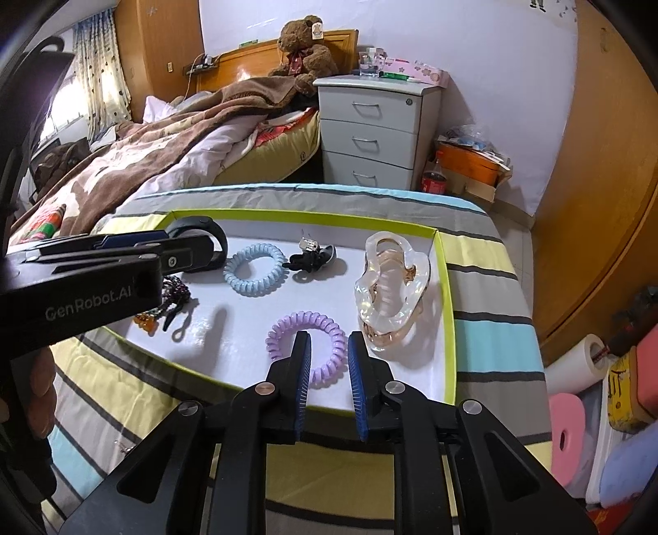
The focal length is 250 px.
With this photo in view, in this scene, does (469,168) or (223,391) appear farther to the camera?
(469,168)

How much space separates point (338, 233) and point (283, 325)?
9.7cm

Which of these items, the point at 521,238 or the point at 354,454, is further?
the point at 521,238

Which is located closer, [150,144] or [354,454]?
[354,454]

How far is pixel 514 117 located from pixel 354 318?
49.28 inches

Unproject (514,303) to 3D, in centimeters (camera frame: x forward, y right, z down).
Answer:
(18.1, 16.8, 2.4)

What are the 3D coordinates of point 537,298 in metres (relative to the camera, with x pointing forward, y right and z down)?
(0.687, 0.766, 0.082)

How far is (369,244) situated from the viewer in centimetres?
18.3

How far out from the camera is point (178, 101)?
1397 millimetres

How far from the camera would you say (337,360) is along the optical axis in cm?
15.6

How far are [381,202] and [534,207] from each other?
4.078ft

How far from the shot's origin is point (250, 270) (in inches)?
8.50

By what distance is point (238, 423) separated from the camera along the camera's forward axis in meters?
0.061

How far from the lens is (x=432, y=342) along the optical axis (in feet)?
0.540

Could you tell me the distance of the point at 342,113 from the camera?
789mm

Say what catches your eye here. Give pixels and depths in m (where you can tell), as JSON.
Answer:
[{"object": "black hair clip", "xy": [312, 256], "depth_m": 0.203}, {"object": "paper roll", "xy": [575, 361]}, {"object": "black wristband", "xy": [221, 236], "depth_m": 0.199}, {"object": "purple coil hair tie", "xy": [325, 342]}, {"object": "beaded bracelet", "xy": [173, 305]}, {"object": "light blue coil hair tie", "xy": [255, 269]}]

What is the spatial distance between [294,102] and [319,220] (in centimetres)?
95.7

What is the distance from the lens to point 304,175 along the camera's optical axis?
111.5cm
